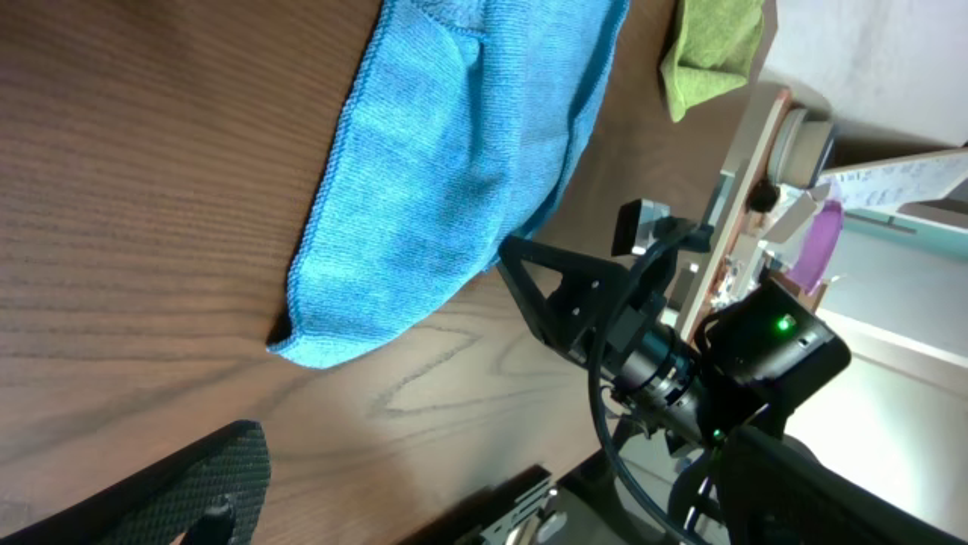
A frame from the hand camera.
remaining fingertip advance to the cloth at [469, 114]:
21.8 cm.
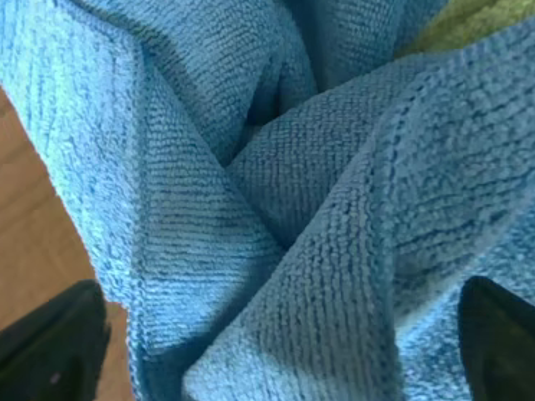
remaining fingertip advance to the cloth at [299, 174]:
2.8 cm.
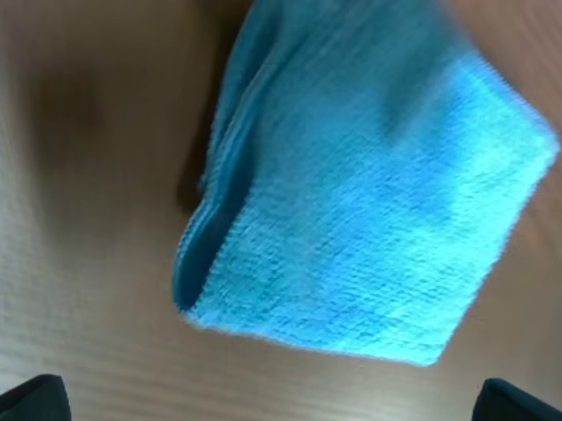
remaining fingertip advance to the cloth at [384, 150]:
7.2 cm.
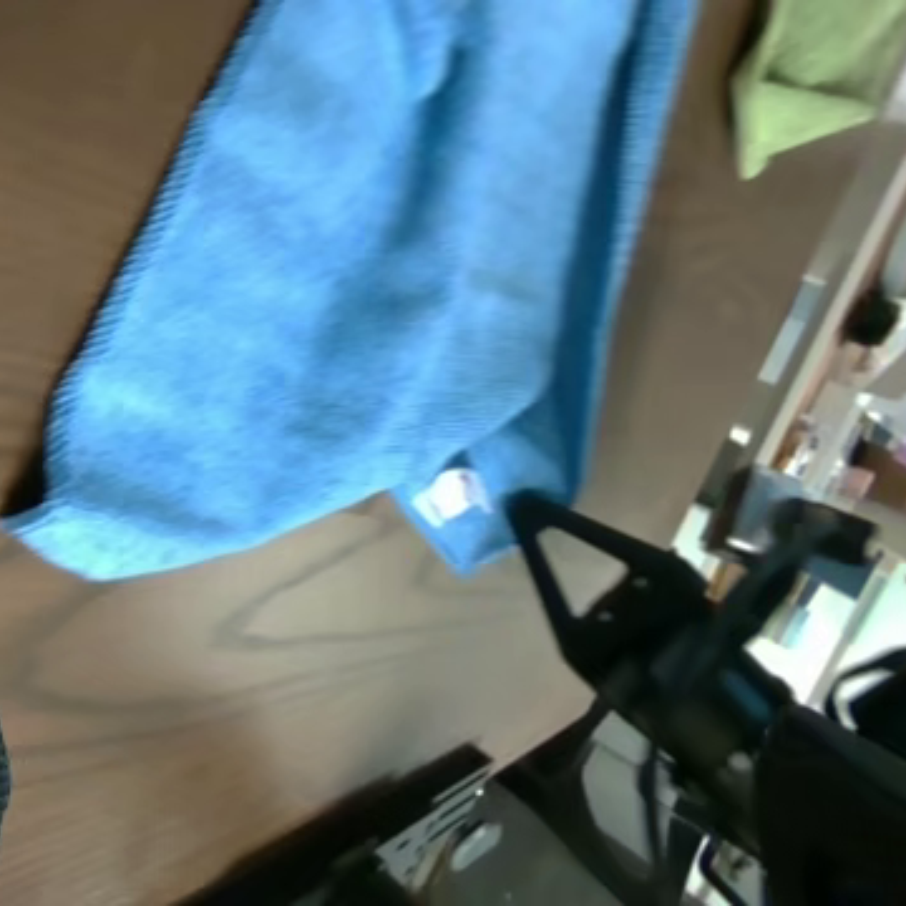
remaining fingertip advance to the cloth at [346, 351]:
19.4 cm.
